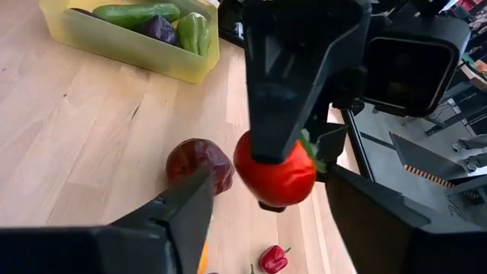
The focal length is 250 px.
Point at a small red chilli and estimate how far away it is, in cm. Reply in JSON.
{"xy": [272, 258], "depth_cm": 32.1}
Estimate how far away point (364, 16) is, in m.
0.111
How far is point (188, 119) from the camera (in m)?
0.403
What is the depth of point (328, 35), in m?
0.117
